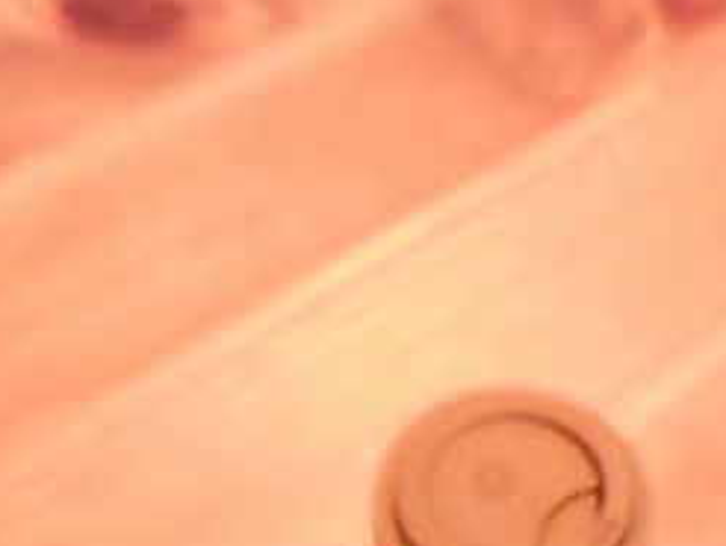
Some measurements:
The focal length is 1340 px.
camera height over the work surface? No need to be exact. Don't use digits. sixteen centimetres
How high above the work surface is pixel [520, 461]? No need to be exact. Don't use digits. three centimetres
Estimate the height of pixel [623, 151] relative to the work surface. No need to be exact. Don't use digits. zero centimetres
